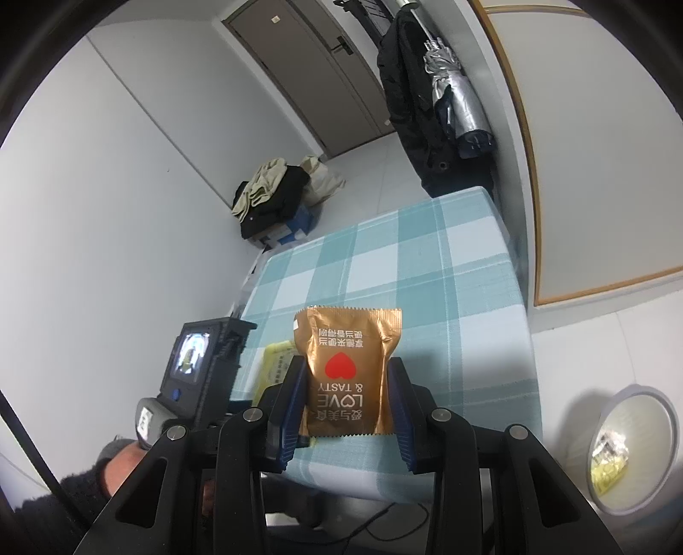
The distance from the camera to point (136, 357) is 78.2 centimeters.
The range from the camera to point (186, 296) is 104.3 centimeters.
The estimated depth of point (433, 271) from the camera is 28.9 centimeters.
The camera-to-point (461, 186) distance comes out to 43.7 centimeters.
